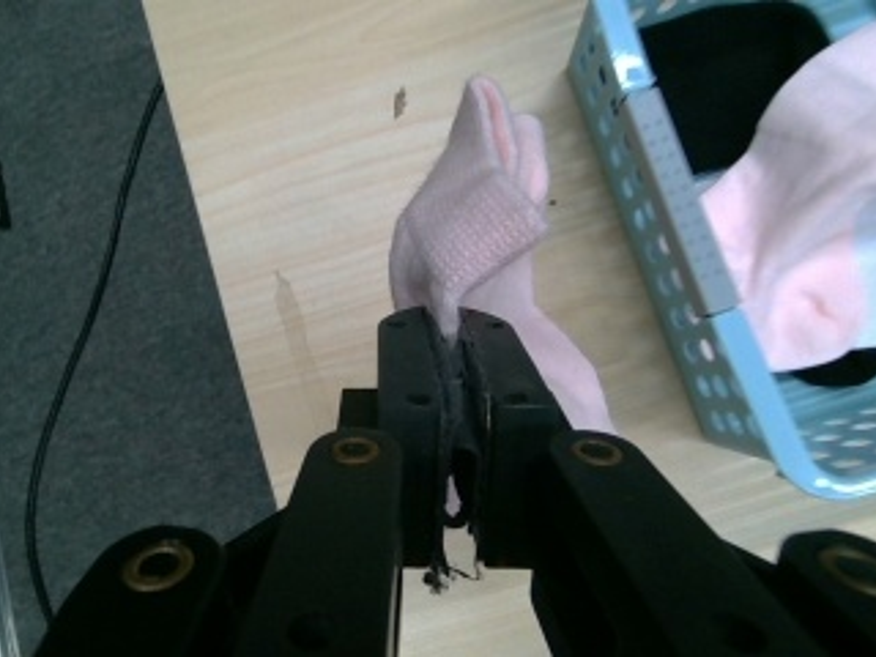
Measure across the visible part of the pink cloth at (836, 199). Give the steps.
True size ≈ 13.1 cm
Edge pixels: (836, 45), (836, 357)
Size in the image = 357 - 45 = 312 px
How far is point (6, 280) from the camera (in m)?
0.968
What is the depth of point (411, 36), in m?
0.297
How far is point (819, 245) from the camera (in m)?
0.249
